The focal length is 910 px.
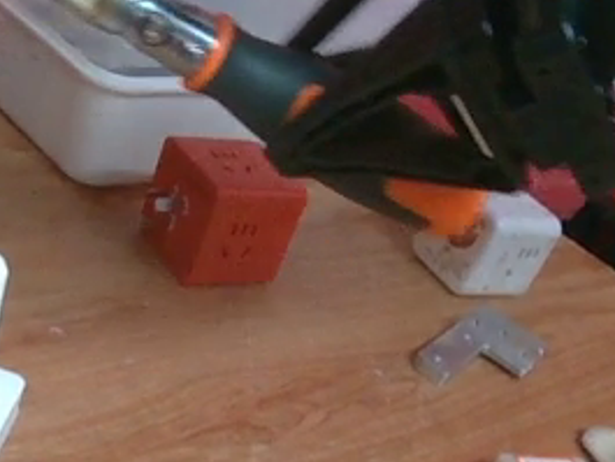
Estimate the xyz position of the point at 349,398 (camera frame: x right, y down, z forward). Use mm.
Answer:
(20, 81, 444)

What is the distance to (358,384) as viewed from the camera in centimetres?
45.8

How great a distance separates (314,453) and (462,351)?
14.3 cm

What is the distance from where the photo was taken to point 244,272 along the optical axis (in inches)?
19.40

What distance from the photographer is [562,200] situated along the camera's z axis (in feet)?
2.456

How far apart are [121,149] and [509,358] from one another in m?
0.247

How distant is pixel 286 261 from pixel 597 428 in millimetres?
191

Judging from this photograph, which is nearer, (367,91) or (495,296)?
(367,91)

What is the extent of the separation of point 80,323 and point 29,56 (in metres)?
0.198

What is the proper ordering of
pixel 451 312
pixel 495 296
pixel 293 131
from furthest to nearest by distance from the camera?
pixel 495 296, pixel 451 312, pixel 293 131

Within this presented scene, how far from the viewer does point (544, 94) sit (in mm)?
255

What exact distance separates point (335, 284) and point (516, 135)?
279 mm

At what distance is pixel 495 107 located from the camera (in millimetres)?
263

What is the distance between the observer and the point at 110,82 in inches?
19.34

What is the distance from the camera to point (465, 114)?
281mm

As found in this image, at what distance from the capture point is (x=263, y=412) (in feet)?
1.339

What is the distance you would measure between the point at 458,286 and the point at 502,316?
0.050 m

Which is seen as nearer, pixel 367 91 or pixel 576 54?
pixel 576 54

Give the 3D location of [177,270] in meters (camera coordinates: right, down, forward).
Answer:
(-0.069, 0.021, 0.479)

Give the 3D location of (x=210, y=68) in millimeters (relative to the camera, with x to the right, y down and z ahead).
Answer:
(-32, -51, 296)

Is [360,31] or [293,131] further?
[360,31]

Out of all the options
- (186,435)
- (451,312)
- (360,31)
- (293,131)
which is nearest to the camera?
(293,131)

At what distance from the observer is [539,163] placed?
0.902 feet
